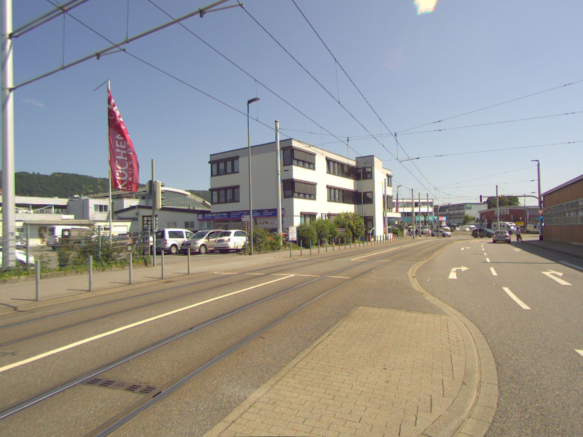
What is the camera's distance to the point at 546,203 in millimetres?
46476

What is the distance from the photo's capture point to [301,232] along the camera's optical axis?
29639mm

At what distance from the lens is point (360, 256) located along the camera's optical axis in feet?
62.3

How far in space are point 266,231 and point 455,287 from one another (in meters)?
15.2

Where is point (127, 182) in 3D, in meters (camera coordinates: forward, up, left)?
(15.04, 1.48, 7.03)

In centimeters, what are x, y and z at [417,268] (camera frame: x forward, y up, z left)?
(1431, -188, -491)

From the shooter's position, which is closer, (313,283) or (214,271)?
(313,283)

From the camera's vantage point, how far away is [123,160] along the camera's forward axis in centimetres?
1505

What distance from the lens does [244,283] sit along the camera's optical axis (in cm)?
1001

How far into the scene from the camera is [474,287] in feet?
32.1

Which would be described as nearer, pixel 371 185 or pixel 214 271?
pixel 214 271

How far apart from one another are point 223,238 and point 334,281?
1447 cm

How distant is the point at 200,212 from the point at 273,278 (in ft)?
124

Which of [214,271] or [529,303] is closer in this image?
[529,303]

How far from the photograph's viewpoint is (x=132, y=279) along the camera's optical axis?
10.8m

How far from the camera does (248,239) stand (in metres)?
23.6

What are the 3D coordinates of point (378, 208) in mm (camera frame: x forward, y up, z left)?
(55331, 1494, -13199)

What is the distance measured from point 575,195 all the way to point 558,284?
2695 cm

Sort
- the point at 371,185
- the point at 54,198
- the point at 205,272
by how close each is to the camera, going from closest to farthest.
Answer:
the point at 205,272 → the point at 371,185 → the point at 54,198

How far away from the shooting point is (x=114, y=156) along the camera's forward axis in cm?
1483

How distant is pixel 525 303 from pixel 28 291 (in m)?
11.5

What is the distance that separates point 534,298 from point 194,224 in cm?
4364

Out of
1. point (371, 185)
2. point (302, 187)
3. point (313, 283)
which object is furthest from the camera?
point (371, 185)
